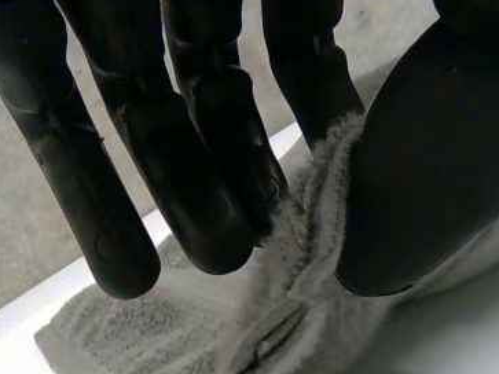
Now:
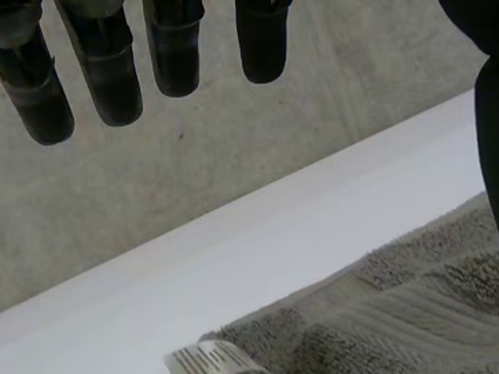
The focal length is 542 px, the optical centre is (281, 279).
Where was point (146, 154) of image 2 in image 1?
[47, 179]
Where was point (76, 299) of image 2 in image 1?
out of view
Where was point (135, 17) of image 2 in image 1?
hidden
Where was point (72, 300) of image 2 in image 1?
out of view
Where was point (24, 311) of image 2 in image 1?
out of view
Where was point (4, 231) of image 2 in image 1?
out of view
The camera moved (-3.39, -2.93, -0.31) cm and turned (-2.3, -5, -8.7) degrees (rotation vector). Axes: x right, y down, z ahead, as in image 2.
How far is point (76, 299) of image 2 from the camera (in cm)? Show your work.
Same point in image 1: out of view, so can't triangulate
Estimated depth: about 57.0 cm
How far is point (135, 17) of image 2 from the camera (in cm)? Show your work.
Same point in image 1: hidden, so can't triangulate
Estimated depth: about 60.3 cm
